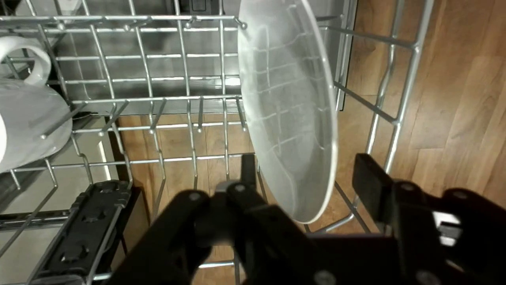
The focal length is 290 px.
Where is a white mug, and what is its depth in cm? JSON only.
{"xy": [34, 107], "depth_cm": 25.9}
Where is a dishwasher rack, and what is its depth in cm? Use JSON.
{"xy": [44, 27], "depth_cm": 27.9}
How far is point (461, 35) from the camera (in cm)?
92.9
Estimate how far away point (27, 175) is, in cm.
37.1
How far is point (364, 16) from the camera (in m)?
0.87
